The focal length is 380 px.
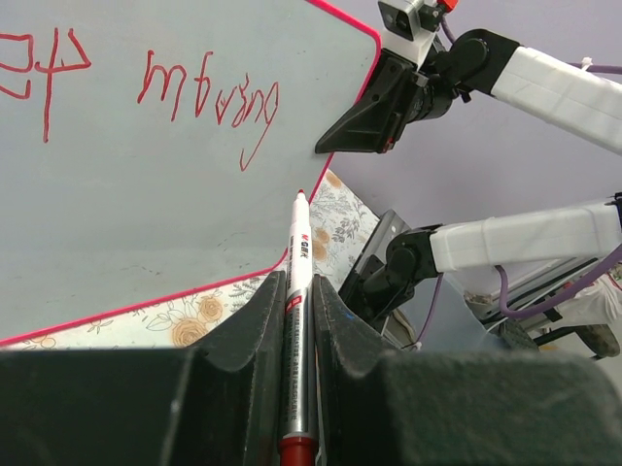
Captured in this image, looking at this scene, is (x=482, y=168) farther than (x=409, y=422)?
Yes

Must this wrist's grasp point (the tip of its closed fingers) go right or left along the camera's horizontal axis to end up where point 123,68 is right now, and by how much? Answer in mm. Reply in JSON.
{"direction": "left", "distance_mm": 106}

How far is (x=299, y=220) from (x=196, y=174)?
0.567 ft

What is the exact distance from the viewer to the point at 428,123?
0.718 metres

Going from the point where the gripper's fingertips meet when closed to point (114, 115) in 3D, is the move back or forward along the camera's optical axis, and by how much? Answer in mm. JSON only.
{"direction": "forward", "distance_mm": 89}

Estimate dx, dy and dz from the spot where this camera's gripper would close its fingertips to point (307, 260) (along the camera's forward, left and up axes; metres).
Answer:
(-0.002, -0.003, 0.009)

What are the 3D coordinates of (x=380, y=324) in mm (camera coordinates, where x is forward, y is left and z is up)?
(570, -115, -132)

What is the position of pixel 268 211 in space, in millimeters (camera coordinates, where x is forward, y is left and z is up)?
(414, 37, 28)

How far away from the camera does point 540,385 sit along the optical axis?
0.032 meters

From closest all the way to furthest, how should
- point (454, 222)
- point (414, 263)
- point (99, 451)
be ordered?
point (99, 451) < point (414, 263) < point (454, 222)

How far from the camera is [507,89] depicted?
0.409m

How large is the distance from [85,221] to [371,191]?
0.641 meters

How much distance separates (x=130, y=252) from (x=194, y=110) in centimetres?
13.0

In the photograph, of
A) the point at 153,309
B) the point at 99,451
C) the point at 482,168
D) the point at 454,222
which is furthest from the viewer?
the point at 454,222

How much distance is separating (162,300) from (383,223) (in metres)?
0.508

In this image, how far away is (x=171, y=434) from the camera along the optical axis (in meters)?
0.030

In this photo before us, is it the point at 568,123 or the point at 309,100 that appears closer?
the point at 309,100

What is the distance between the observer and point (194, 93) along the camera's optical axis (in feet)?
0.881

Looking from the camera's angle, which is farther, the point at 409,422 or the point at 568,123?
the point at 568,123

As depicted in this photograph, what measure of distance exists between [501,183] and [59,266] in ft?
2.363

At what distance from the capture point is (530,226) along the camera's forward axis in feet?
1.388

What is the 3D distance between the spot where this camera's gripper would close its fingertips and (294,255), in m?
0.011

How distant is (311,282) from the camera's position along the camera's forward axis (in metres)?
0.132

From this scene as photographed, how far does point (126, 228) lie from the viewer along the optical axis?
0.297m

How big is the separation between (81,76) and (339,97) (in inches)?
9.35

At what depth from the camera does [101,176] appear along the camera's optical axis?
257 millimetres

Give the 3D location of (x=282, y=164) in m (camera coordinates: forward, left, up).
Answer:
(0.381, 0.021, 0.072)
